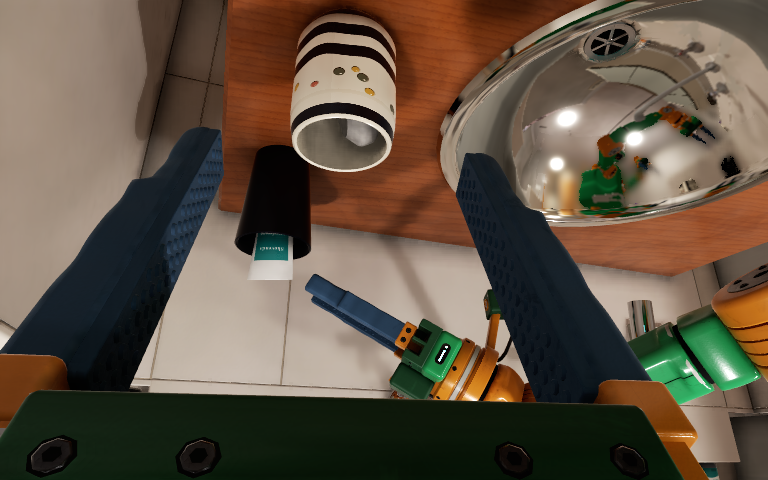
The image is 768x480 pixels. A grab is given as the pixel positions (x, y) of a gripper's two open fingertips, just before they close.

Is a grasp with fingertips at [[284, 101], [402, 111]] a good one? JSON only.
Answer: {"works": true}

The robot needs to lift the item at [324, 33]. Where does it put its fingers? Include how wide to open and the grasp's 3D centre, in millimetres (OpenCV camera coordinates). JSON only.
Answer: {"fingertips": [[281, 106], [404, 116]], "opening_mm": 90, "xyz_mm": [-30, -94, 356]}

